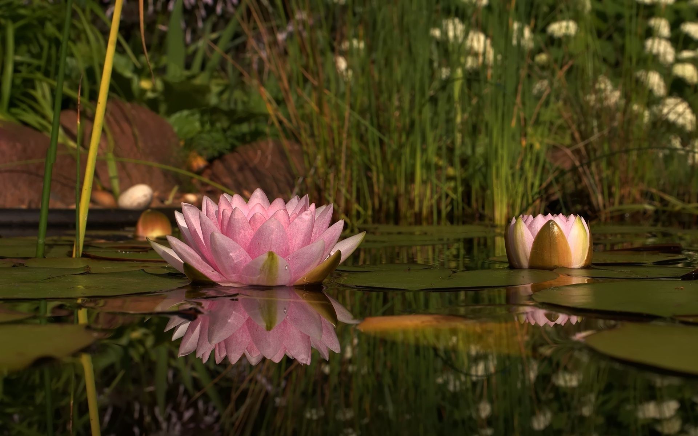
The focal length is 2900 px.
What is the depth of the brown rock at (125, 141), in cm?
337.4
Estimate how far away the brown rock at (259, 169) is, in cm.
350.5
